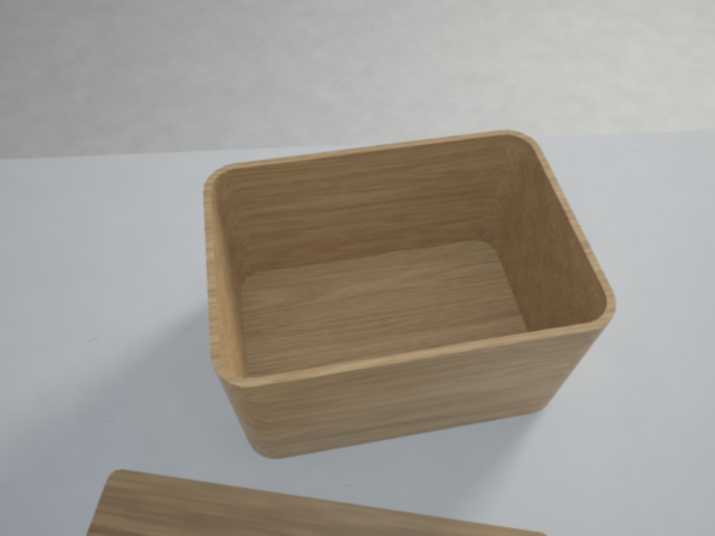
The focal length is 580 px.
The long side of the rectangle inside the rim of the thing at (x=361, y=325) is 212 millimetres.
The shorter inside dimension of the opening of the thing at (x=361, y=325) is 147 millimetres.
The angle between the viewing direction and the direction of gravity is 34°.
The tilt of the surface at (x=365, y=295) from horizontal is 0°.
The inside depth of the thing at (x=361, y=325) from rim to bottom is 119 millimetres.
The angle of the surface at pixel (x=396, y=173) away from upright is 0°.
